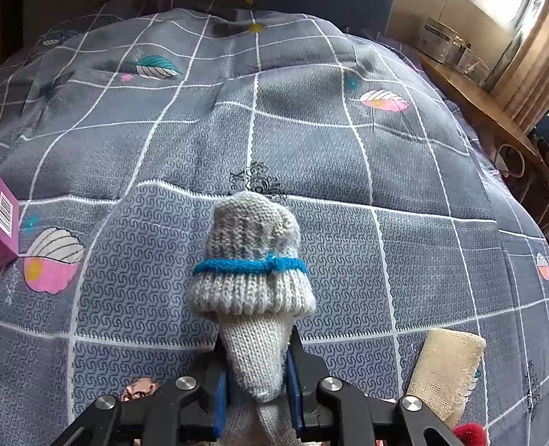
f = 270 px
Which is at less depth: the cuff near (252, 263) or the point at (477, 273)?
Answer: The cuff near (252, 263).
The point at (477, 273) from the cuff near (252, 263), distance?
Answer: ~24.8 centimeters.
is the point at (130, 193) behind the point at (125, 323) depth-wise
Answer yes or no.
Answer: Yes.
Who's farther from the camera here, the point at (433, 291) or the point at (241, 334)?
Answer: The point at (433, 291).
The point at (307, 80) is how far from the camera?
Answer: ~27.7 centimeters.
